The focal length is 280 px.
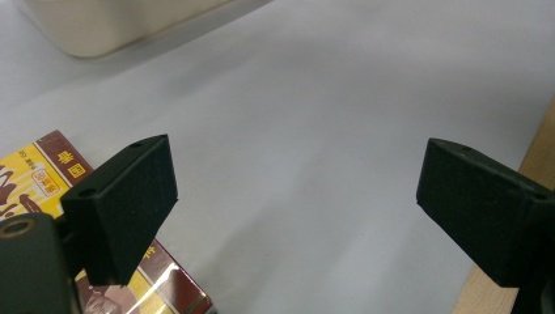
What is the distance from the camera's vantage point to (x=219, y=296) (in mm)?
130

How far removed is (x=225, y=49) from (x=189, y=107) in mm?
70

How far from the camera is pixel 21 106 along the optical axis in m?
0.180

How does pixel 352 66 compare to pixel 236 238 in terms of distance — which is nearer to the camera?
pixel 236 238

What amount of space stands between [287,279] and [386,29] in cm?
24.5

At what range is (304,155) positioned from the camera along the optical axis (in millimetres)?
181

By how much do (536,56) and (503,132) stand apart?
12.5cm

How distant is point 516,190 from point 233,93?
6.84 inches

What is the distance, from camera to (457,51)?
0.261 m

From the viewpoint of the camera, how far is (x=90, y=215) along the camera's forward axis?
0.200 ft

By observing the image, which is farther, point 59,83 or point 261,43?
point 261,43

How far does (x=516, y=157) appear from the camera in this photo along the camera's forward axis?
0.198 meters

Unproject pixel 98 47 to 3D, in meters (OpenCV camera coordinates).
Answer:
(-0.129, -0.079, 0.205)

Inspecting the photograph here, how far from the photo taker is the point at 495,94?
0.769ft

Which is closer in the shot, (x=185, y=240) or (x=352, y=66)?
(x=185, y=240)

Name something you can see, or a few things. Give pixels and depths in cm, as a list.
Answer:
- red-yellow box (38, 177): 12.9 cm

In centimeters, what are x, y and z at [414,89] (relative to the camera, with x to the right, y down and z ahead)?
(11.1, -5.4, 22.7)

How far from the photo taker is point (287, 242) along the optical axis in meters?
0.147
